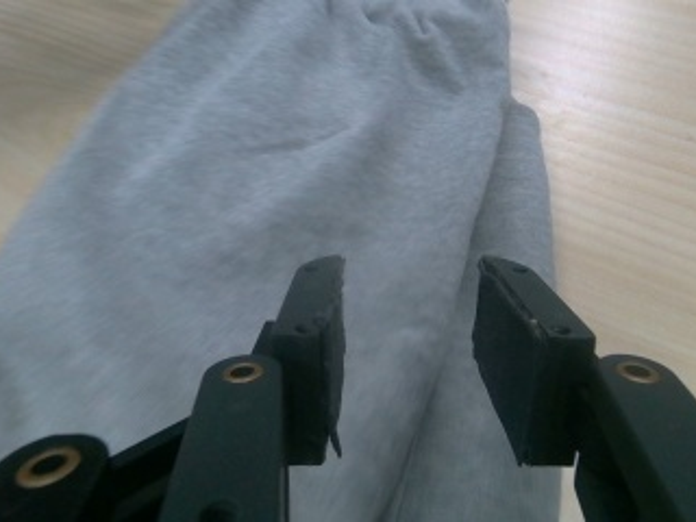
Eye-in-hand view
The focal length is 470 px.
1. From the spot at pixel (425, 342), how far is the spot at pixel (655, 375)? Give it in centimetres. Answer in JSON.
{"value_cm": 9.7}
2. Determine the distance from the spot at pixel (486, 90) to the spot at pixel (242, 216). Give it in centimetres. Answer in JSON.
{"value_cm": 13.0}
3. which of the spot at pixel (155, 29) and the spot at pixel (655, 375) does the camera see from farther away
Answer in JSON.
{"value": "spot at pixel (155, 29)"}
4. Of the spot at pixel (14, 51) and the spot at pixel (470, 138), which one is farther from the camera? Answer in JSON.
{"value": "spot at pixel (14, 51)"}
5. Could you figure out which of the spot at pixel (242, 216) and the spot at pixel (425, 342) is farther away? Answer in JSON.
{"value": "spot at pixel (242, 216)"}
